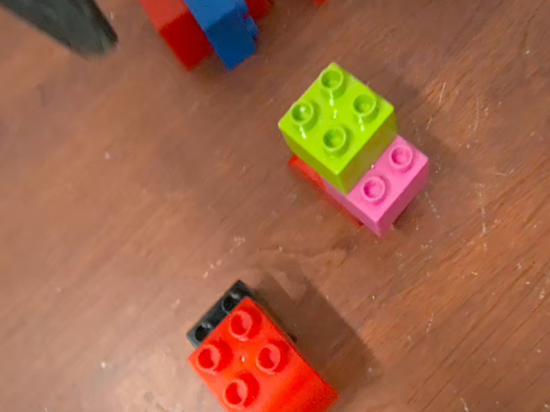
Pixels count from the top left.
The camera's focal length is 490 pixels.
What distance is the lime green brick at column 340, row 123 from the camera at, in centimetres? Around 17.6 cm.
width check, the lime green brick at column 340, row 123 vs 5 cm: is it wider No.
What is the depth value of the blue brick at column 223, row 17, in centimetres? Around 23.5 cm.
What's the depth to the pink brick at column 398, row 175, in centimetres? Around 18.7 cm.
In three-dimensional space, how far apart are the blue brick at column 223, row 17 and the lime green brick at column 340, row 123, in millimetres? Around 101 mm.
